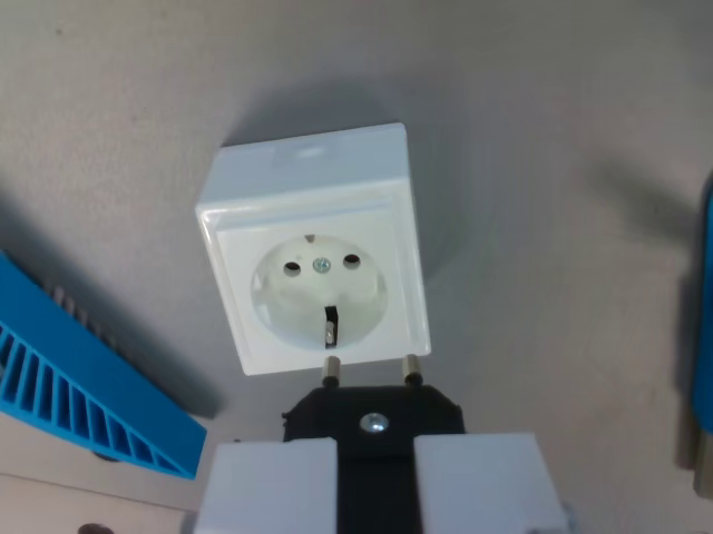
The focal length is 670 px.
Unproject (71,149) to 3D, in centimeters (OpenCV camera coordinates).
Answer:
(-9.7, -4.2, 23.2)

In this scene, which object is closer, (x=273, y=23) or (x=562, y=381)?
(x=273, y=23)

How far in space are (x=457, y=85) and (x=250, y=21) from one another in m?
0.067

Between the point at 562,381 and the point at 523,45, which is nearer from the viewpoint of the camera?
the point at 523,45

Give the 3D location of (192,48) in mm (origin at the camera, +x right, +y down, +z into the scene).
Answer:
(-52, -71, 214)

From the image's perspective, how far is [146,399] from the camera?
0.870 feet

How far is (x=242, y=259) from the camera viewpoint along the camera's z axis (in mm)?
195

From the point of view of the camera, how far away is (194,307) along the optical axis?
0.263 meters

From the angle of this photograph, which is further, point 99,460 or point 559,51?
point 99,460

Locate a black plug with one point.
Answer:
[373,417]

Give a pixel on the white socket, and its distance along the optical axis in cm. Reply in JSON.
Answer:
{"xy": [315, 249], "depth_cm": 21.0}

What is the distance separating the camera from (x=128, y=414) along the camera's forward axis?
25.2 cm

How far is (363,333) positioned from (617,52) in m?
0.117

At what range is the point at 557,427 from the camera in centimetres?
28.9

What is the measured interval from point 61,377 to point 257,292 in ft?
0.304

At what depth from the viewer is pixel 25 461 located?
0.307 metres

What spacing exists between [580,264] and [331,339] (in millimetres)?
101

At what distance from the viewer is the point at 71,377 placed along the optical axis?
0.239 metres

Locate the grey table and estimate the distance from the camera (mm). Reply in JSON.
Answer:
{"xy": [535, 100], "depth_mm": 220}

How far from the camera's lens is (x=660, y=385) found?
0.277m
